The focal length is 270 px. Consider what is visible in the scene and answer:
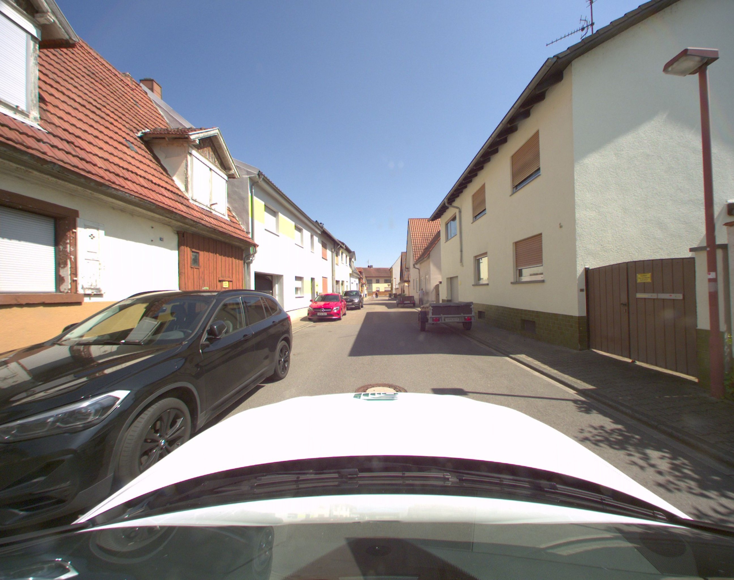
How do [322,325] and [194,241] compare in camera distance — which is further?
[322,325]

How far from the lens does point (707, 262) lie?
3.58 meters

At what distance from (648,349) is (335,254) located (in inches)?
939

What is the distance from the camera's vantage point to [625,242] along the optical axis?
607cm

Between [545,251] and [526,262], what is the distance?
3.51 ft

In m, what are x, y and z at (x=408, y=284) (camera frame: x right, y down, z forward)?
(5.62, -0.63, 42.52)

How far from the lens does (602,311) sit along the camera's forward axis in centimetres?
567

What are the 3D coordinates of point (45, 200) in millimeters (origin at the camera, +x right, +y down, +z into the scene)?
(-4865, -1297, 4091)

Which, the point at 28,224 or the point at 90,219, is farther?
the point at 90,219

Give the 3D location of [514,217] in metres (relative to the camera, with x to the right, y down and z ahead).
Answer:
(4.52, -2.21, 8.70)

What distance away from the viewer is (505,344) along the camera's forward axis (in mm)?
7258

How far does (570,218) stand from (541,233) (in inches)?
41.2

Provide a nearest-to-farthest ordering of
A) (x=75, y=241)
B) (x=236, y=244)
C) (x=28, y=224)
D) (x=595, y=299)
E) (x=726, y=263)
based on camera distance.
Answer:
1. (x=726, y=263)
2. (x=28, y=224)
3. (x=75, y=241)
4. (x=595, y=299)
5. (x=236, y=244)

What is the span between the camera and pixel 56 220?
4413 millimetres

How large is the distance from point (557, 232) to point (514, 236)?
2091 mm

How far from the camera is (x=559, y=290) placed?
6.66 metres

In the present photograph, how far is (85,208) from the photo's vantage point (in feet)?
15.3

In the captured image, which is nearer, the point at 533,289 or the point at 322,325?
the point at 533,289

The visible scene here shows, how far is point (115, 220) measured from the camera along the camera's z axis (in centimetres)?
520

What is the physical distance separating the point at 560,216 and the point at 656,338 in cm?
324

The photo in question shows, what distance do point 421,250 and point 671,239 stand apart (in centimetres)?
2254

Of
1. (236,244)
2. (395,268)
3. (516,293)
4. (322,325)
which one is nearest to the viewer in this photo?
(516,293)

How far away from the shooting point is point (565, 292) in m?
6.44
